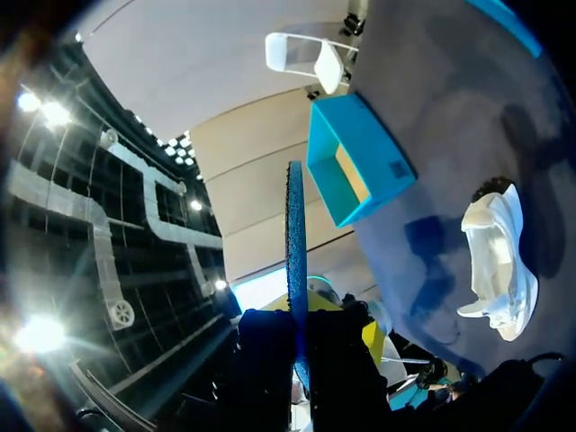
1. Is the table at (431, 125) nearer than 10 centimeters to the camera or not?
No
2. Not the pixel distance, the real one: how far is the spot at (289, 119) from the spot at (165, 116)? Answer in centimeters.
169.1 centimeters
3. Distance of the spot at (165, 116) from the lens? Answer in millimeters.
1132 millimeters
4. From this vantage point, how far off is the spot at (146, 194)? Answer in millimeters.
3741 millimeters
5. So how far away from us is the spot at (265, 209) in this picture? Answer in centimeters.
237.3 centimeters
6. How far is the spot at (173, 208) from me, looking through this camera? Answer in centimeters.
475.1 centimeters
